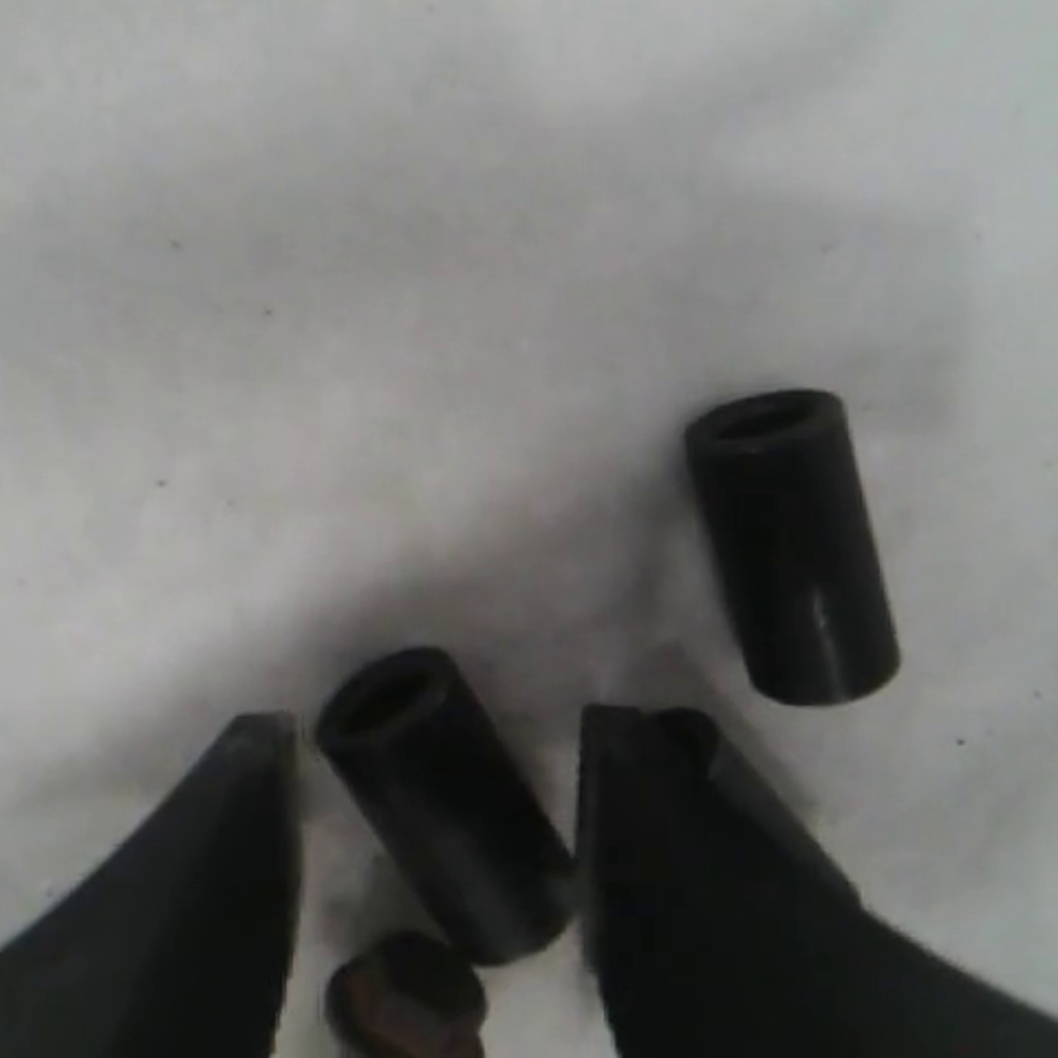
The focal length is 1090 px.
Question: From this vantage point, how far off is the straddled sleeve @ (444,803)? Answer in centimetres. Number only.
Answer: 12.1

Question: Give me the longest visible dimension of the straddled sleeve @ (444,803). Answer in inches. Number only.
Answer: 1.5

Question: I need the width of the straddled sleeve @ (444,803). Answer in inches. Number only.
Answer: 0.7

